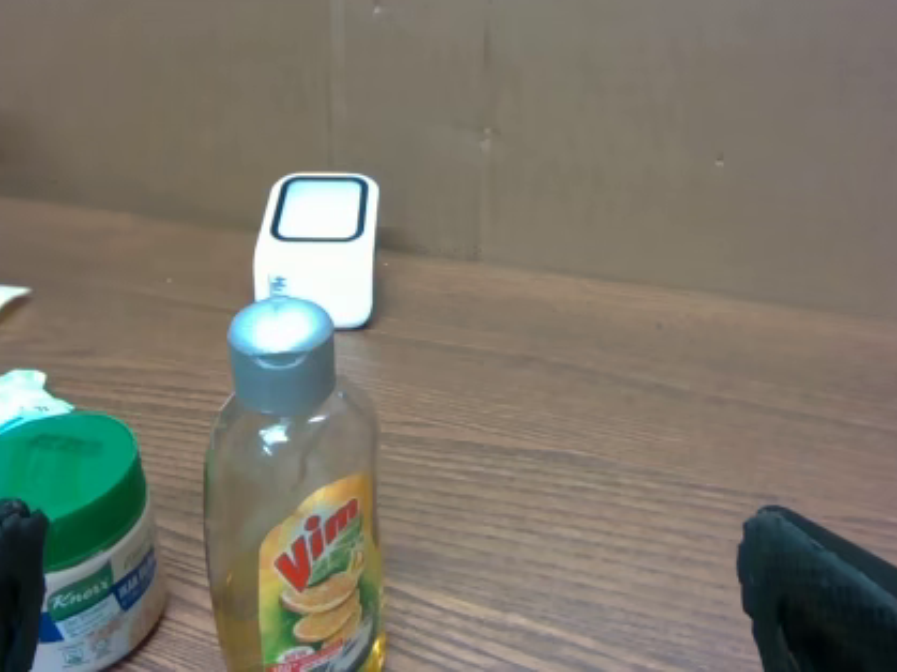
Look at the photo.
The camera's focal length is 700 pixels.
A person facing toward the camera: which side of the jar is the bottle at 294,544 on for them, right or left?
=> Left
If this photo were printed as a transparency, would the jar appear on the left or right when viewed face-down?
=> Right
